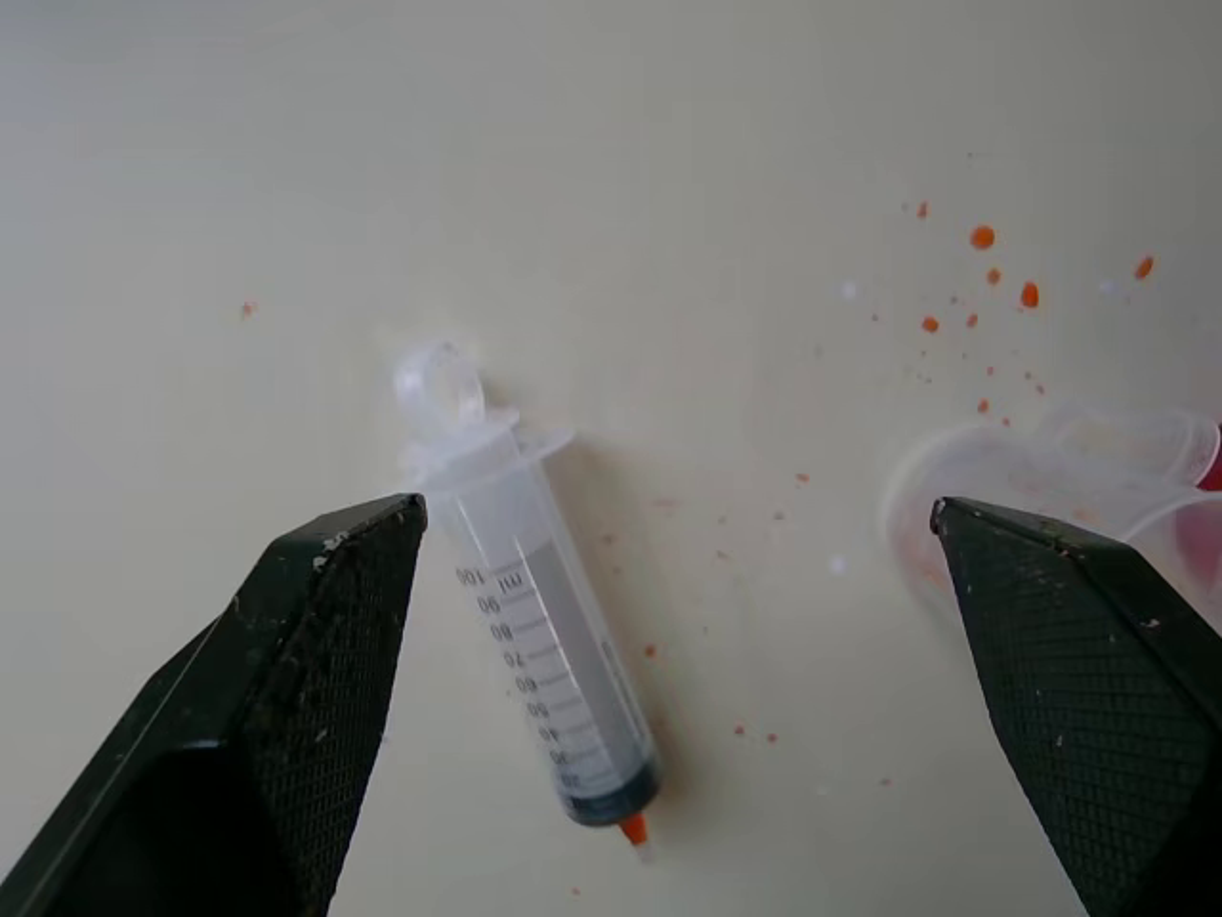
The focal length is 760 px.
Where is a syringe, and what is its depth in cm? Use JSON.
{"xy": [545, 660], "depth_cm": 22.2}
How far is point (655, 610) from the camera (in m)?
0.247
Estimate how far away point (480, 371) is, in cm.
21.3
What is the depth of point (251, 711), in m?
0.059
